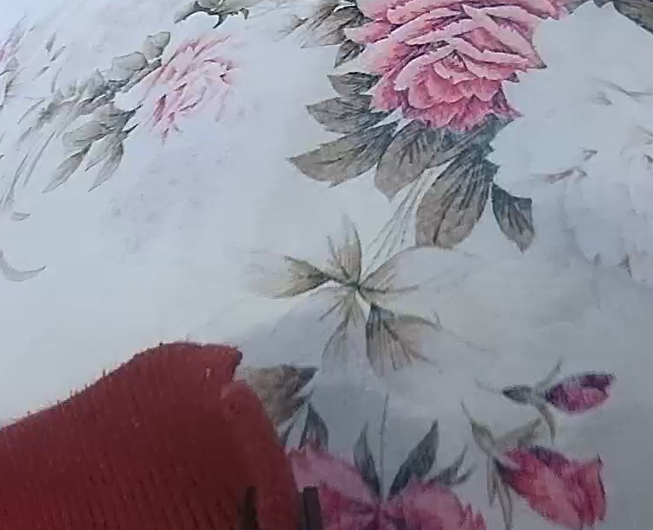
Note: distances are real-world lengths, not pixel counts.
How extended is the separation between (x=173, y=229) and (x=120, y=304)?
0.156 feet

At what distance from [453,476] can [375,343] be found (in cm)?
5.6

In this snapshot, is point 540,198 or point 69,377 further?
point 69,377

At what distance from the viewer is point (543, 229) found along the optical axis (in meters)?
0.184

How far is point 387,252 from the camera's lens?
208mm

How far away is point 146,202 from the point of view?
290 millimetres

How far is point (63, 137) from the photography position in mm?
375

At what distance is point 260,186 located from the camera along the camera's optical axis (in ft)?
0.838

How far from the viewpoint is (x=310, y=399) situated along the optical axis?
19.3 cm

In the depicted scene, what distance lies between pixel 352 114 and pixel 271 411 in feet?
0.474

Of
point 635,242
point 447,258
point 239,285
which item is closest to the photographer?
point 635,242

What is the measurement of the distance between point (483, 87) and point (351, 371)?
5.52 inches

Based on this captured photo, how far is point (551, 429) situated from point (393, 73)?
0.593ft

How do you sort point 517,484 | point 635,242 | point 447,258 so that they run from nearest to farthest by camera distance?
point 517,484
point 635,242
point 447,258

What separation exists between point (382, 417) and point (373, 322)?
0.120 feet

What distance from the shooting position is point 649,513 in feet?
0.413

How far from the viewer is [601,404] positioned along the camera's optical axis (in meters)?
0.148

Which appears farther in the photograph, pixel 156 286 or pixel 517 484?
pixel 156 286

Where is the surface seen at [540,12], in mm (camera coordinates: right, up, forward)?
(109, 134, 235)

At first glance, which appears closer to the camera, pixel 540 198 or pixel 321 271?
pixel 540 198

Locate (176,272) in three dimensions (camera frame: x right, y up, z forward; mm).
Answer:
(-73, -2, 254)

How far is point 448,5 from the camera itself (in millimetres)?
262

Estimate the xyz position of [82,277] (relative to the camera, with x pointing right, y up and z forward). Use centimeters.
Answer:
(-13.9, -0.3, 28.5)
